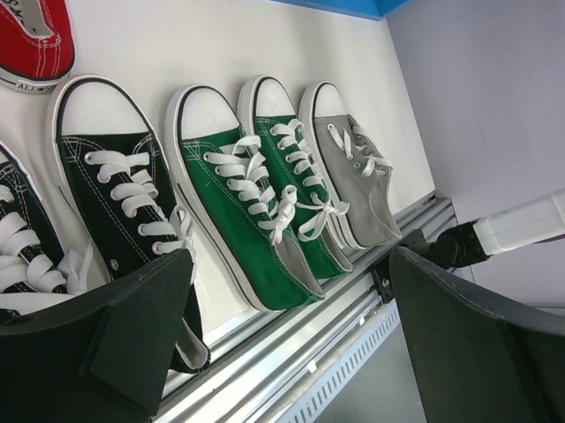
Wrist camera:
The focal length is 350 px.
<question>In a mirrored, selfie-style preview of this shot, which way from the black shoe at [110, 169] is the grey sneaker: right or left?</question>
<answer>left</answer>
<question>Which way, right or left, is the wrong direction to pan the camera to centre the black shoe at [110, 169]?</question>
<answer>right</answer>
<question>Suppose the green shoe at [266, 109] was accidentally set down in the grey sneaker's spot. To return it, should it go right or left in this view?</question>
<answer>left</answer>
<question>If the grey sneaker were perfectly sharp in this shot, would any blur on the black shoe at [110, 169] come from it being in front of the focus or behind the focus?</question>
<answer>in front of the focus</answer>
